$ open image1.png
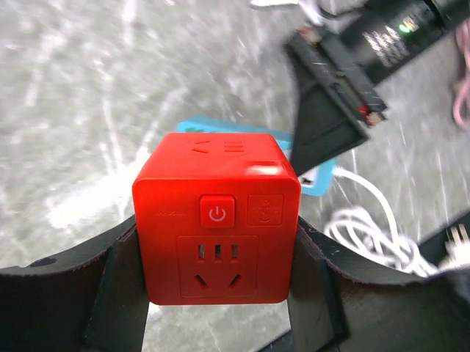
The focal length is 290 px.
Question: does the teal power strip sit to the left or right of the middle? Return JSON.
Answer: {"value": "right"}

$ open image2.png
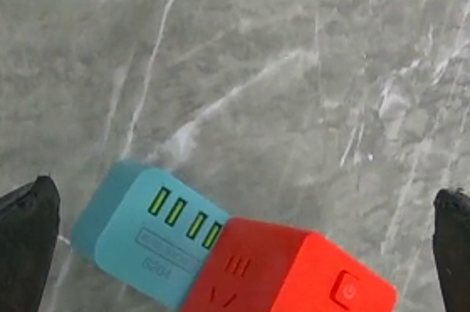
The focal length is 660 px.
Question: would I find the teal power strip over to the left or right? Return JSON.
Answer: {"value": "left"}

